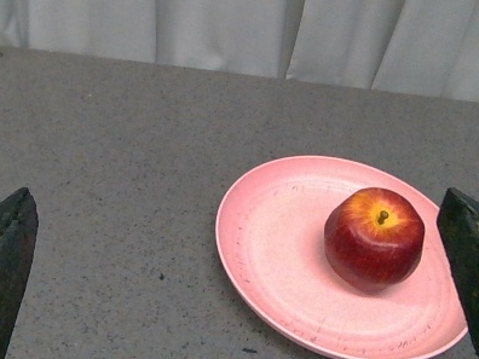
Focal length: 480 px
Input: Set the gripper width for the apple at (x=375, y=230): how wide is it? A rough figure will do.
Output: around 8 cm
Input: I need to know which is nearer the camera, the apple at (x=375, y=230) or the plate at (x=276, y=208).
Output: the apple
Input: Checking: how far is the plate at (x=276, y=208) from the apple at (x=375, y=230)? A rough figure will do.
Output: around 12 cm
